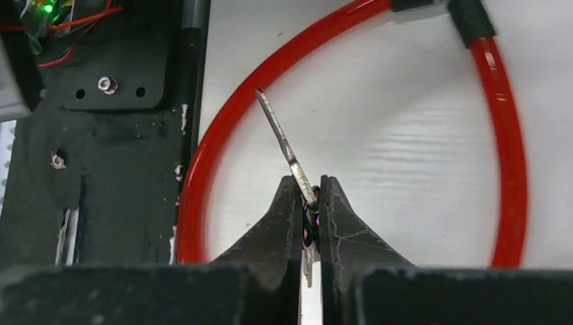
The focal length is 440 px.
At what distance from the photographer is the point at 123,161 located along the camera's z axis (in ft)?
0.853

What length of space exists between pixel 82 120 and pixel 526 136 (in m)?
0.248

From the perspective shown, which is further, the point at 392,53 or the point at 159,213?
the point at 159,213

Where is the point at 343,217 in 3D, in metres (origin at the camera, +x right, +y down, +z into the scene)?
(0.014, 0.013, 0.104)

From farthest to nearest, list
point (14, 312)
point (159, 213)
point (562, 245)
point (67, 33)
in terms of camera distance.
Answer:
point (67, 33) → point (159, 213) → point (562, 245) → point (14, 312)

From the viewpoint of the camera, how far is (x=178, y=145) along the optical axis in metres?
0.253

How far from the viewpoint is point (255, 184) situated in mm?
240

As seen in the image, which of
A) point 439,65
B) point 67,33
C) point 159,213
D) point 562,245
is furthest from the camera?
point 67,33

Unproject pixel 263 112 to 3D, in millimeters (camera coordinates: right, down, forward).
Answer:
(-12, -28, 242)

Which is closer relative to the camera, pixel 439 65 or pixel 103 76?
pixel 439 65

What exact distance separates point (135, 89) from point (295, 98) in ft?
0.306

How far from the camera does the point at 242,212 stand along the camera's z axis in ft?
0.788

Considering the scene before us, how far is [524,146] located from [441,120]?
41mm

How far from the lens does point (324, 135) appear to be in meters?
0.233

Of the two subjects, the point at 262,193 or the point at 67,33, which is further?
the point at 67,33

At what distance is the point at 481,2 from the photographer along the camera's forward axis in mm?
204

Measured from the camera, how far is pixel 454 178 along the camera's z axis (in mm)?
212

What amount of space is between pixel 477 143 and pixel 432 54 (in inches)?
2.05

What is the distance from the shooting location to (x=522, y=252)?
19.4cm

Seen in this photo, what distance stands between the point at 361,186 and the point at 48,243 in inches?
7.21

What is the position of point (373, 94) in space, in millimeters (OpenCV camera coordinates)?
(47, -36, 229)

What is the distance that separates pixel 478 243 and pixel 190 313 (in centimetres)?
20.0

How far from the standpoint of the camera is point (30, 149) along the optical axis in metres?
0.277
